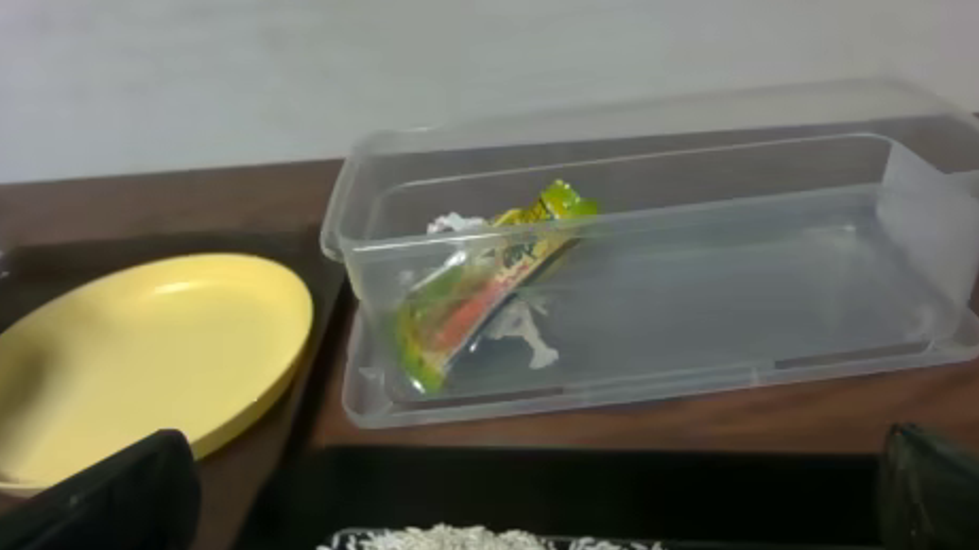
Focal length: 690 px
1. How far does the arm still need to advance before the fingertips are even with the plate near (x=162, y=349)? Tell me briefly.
Around 26.1 centimeters forward.
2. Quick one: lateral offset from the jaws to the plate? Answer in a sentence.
My estimate is 21.0 centimeters left.
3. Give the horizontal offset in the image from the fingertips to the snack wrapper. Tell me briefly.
3.4 centimeters left to line up with the snack wrapper.
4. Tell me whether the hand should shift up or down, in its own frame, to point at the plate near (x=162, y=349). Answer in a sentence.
For pointing at the plate near (x=162, y=349), the required vertical shift in the end effector's frame is down.
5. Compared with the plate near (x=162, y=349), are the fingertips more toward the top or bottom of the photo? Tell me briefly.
The fingertips are closer to the bottom edge than the plate near (x=162, y=349).
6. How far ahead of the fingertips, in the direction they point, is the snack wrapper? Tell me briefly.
21.9 centimeters in the pointing direction.
